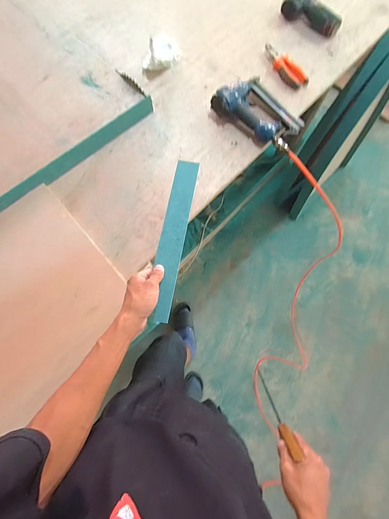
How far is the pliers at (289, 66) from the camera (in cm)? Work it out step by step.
Edge pixels: (265, 45), (307, 84)
True size across the line of sight ≈ 17.5 cm
Size in pixels = √((307 - 265)² + (84 - 45)²) = 57 px
Focal length ≈ 260 px
Depth = focal length · true size / size in pixels = 260 · 17.5 / 57 = 79.8 cm
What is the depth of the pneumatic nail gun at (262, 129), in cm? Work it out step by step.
Edge pixels: (227, 85), (285, 141)
True size across the line of sight ≈ 22.3 cm
Size in pixels = √((285 - 227)² + (141 - 85)²) = 81 px
Depth = focal length · true size / size in pixels = 260 · 22.3 / 81 = 71.6 cm
